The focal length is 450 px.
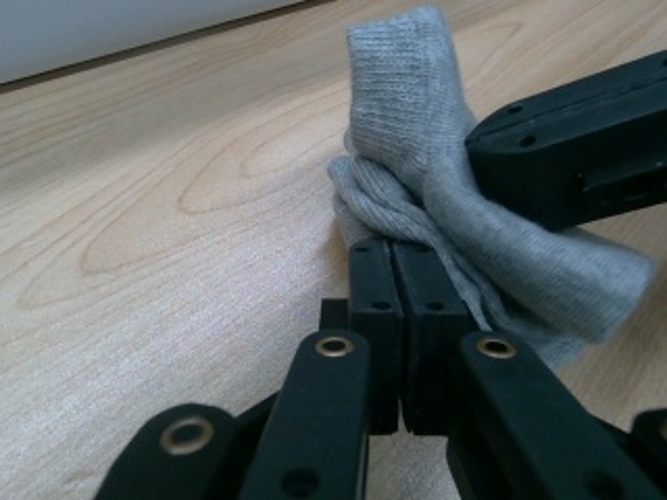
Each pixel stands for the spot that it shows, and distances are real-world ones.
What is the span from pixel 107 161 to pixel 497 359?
12.6 cm

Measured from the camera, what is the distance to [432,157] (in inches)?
3.41

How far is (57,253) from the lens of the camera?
119 millimetres

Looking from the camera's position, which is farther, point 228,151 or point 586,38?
point 586,38

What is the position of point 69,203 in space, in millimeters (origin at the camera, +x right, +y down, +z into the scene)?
(-74, -13, 128)

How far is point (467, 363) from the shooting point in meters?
0.06

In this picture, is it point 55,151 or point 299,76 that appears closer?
point 55,151

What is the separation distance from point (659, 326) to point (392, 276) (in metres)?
0.09

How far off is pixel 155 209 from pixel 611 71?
0.12m

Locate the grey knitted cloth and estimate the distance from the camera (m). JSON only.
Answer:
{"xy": [403, 103], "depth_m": 0.086}

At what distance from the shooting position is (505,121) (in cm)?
8.4

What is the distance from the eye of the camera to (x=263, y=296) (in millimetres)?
117

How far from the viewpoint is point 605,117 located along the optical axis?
0.08m

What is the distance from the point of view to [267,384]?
105mm

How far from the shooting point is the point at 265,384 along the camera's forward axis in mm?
105

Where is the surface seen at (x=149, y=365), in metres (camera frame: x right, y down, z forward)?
(-0.043, 0.027, 0.105)

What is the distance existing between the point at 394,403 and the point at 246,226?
7.5cm

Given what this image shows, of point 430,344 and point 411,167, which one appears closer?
point 430,344
